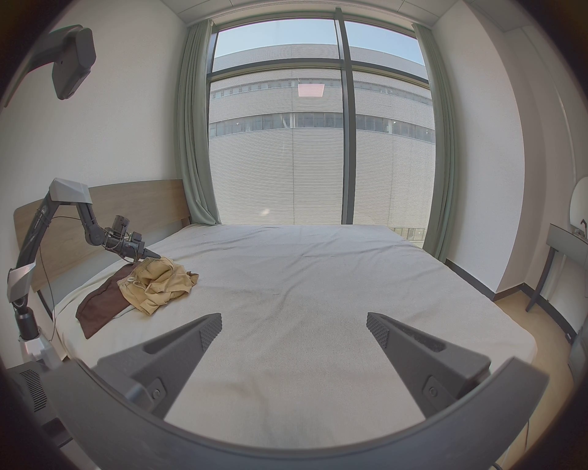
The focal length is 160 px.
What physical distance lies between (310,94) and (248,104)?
24.14 inches

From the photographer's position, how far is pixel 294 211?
1.572 m

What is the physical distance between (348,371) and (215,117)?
202.0 cm

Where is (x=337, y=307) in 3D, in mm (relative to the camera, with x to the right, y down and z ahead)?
(139, 222, 457)

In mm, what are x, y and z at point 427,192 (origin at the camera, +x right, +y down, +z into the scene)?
(1389, -445, 1307)

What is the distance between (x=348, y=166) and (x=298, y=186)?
0.504m

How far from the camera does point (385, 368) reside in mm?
249

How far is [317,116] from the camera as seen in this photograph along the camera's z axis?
129.3cm

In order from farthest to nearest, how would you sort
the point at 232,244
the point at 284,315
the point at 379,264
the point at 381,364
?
the point at 232,244, the point at 379,264, the point at 284,315, the point at 381,364

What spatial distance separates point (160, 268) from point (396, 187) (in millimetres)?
1823

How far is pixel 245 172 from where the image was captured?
1.457 meters

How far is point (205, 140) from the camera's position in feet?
4.034

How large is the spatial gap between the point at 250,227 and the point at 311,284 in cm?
93.3

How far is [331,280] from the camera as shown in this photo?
0.604 meters

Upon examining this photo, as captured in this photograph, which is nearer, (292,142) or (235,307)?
(235,307)

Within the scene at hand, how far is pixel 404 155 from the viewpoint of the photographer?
1240mm

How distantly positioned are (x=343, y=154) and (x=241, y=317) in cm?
155.4

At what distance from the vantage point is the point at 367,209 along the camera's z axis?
1.423 m

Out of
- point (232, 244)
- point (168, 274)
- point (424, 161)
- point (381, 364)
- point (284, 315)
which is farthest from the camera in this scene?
point (424, 161)

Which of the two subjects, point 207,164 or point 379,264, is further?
point 207,164

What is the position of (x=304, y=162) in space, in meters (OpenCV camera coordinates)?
(0.108, -0.695, 1.431)

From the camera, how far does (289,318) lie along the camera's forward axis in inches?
16.71

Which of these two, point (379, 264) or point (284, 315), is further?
point (379, 264)
